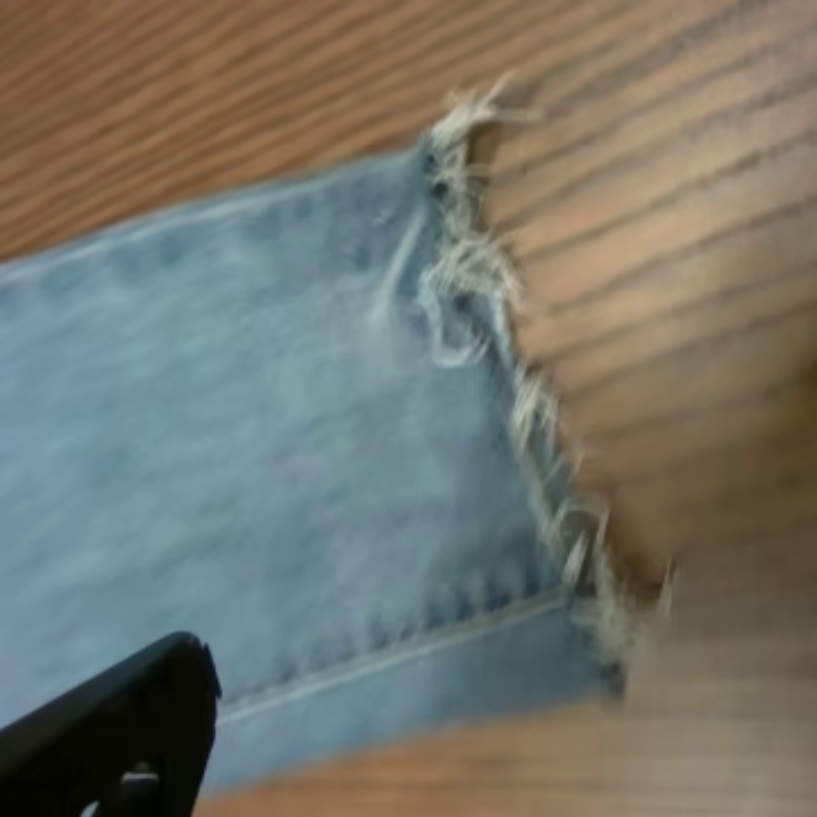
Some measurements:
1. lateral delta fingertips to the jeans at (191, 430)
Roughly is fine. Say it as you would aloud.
left: nine centimetres
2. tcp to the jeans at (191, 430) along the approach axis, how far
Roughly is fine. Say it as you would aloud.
ten centimetres
